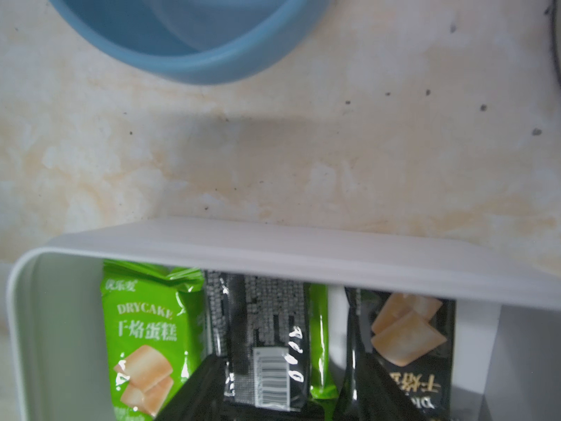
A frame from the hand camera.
Prompt: sideways move needed to align with the black packet at (269, 327)?
Response: The lateral shift required before the jaws line up with the black packet at (269, 327) is 0.010 meters left.

